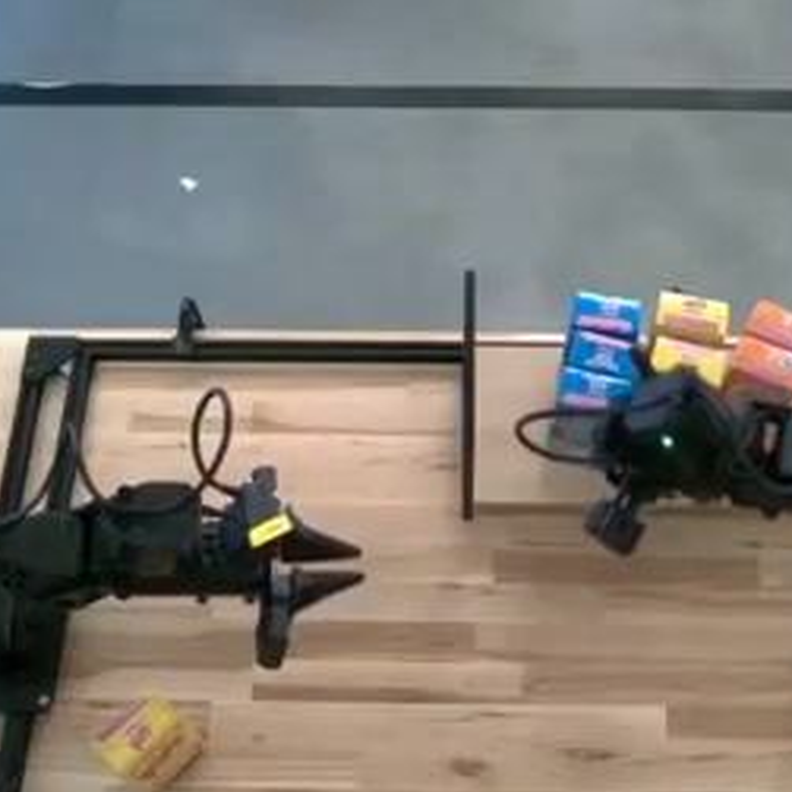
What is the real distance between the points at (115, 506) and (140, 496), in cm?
2.0
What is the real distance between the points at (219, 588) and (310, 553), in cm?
9.5
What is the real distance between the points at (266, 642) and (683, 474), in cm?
38.0
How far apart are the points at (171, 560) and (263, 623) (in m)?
0.092
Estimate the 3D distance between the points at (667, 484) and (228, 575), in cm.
39.0
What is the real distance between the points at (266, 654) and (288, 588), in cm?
6.1
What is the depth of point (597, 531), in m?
0.904
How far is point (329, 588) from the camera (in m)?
0.895
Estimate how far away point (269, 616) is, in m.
0.831
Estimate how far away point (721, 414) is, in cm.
78.6
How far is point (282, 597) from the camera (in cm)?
85.5
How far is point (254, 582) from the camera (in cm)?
86.6
